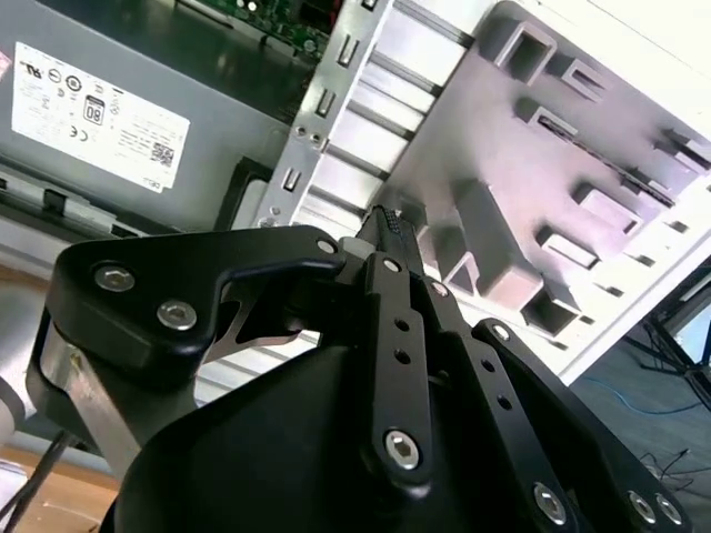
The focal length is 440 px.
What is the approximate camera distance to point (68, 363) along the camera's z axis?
7.9 cm

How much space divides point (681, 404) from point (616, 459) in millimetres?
2052

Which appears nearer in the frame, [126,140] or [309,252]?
[309,252]

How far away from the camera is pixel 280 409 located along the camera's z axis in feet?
0.234

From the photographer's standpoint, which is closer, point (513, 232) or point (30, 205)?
point (30, 205)

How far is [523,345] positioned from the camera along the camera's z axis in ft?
0.402

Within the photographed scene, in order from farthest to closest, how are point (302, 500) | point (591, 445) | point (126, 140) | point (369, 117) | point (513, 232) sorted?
point (513, 232)
point (369, 117)
point (126, 140)
point (591, 445)
point (302, 500)

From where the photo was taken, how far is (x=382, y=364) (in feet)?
0.268

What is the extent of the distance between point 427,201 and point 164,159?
0.227m

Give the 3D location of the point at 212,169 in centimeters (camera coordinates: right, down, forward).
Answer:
(-6.9, -4.6, 21.4)

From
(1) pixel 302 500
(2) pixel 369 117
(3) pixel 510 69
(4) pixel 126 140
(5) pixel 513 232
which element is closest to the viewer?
(1) pixel 302 500

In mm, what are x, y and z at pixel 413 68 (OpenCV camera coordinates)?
(45, -147, 330)

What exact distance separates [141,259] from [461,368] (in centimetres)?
7.0

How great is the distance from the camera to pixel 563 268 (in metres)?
0.406

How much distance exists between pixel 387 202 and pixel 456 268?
8.0 centimetres

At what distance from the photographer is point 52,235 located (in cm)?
22.3

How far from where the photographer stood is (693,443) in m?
1.790

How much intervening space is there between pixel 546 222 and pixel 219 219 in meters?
0.287

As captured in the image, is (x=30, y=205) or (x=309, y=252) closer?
(x=309, y=252)

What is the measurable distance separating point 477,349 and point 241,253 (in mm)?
58

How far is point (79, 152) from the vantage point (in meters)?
0.213

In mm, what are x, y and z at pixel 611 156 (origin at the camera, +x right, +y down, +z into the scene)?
(206, -86, 350)

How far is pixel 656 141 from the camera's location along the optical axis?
342mm
